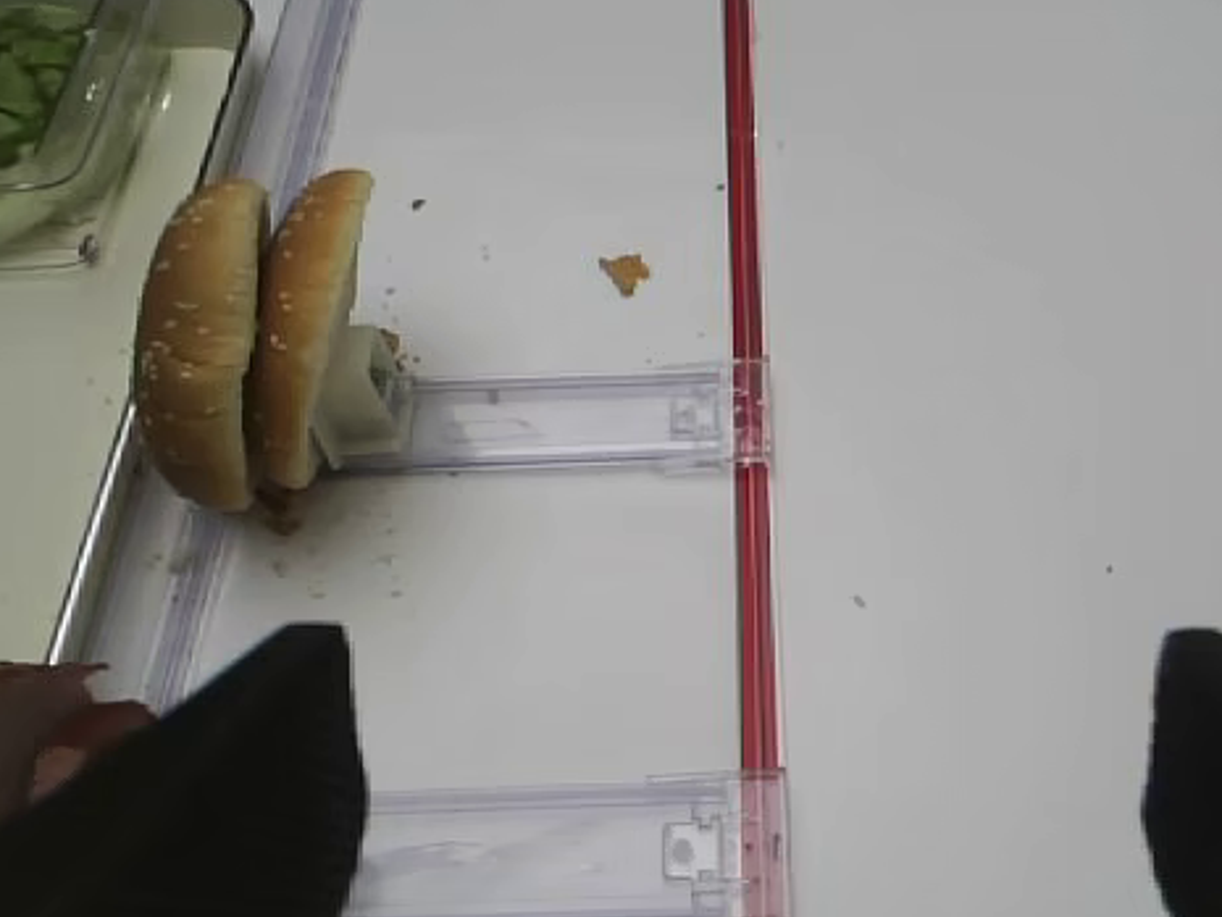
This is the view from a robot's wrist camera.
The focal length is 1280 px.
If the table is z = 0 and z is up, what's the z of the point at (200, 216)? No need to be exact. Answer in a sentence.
It's 10 cm up.
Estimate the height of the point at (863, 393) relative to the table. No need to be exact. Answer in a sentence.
It's 0 cm up.
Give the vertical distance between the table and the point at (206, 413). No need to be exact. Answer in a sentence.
It's 7 cm up.
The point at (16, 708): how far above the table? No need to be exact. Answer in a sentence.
It's 7 cm up.
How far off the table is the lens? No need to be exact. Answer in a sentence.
The camera is at 34 cm.
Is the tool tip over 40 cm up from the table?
No.
